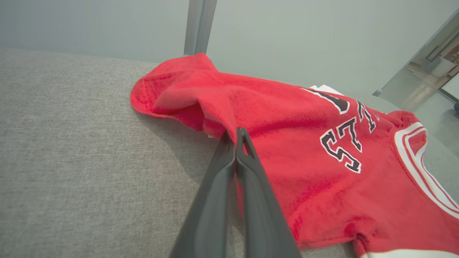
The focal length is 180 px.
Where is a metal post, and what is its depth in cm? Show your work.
Location: (199, 25)
Edges: (186, 25), (211, 28)
Apparent span = sqrt((211 - 186)^2 + (28 - 25)^2) = 25 px
Actual span ≈ 6.9 cm
Depth = focal length * actual span / apparent span = 180 * 6.9 / 25 = 49.7 cm
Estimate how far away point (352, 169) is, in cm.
17.1
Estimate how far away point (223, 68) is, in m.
0.60
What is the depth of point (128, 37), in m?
0.46
